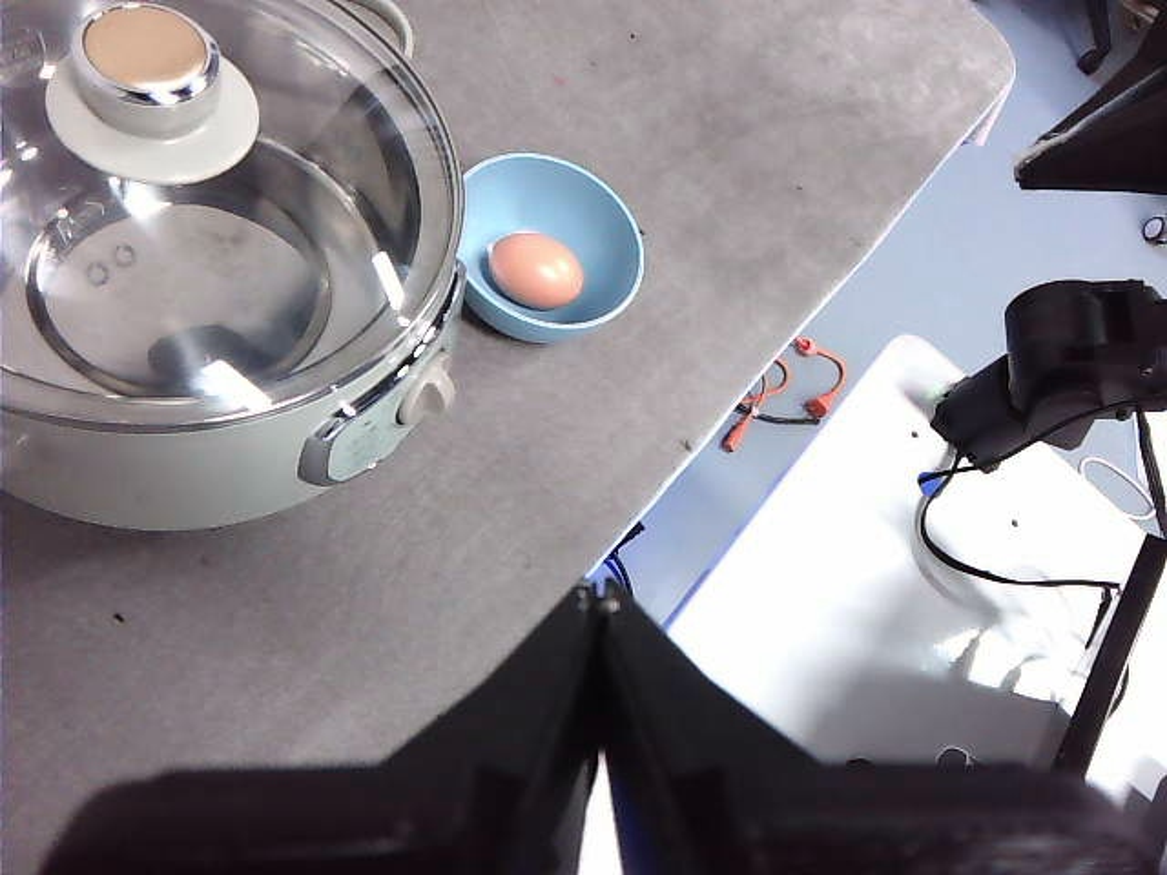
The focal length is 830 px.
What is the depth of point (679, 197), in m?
0.597
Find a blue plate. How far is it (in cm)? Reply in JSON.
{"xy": [516, 192], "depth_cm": 50.9}
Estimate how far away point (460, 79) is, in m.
0.575
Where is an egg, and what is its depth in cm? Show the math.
Location: (537, 272)
Opposite edges: (491, 270), (582, 270)
Span in pixels = 582 − 491 = 91 px
Real span ≈ 5.6 cm
Depth = focal length × real span / span in pixels = 830 × 5.6 / 91 = 51.1 cm
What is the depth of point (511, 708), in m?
0.089
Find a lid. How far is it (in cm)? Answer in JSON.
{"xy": [168, 232], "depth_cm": 41.7}
